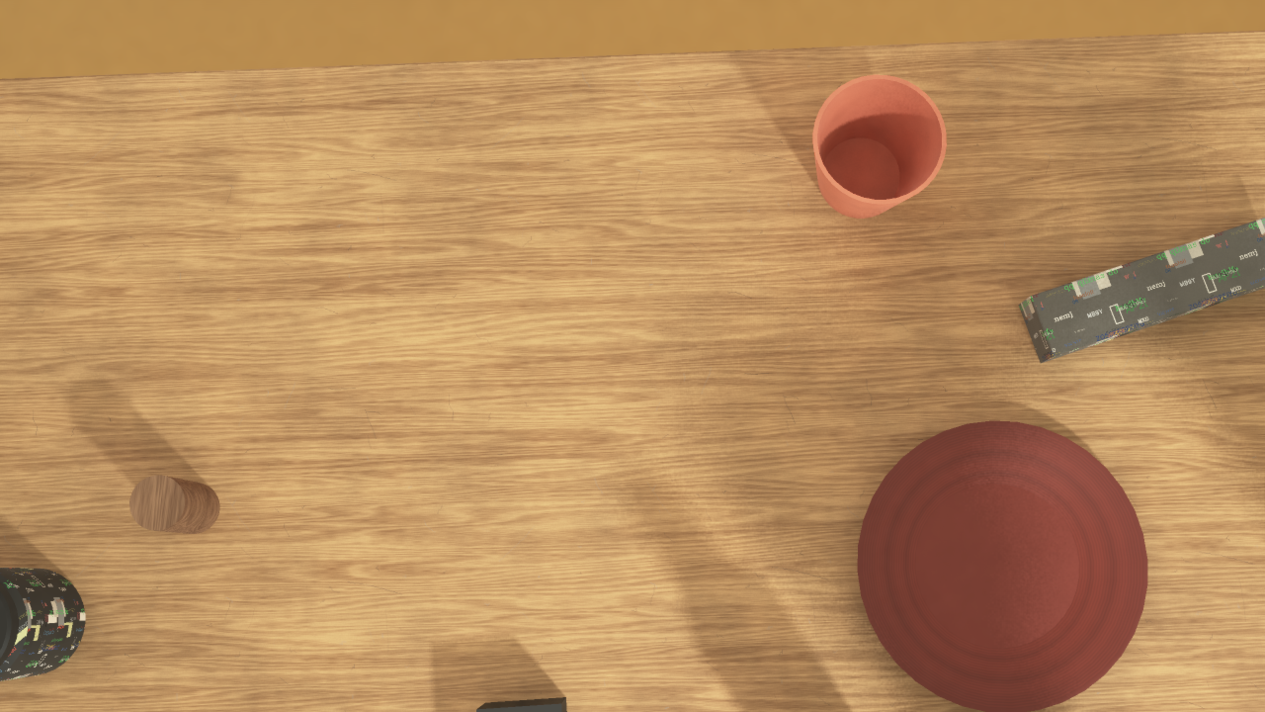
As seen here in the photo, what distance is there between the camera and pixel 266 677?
1.062 m

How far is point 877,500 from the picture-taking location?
1.054 m

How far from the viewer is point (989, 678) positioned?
3.420ft

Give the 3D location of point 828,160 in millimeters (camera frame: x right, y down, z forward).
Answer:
(143, -143, 1105)

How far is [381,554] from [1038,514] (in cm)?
46.5

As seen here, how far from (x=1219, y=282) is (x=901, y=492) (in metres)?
0.265

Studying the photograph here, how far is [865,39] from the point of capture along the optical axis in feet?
6.103

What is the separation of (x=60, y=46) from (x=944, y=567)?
1.342 metres

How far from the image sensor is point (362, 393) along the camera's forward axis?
1.090 m

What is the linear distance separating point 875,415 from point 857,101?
0.730 ft

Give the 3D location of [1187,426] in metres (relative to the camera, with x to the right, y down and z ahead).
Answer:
(0.395, 0.050, 1.077)

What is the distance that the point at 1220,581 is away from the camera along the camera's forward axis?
3.483 ft

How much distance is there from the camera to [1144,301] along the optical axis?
1.053m

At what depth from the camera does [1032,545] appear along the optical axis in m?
1.063
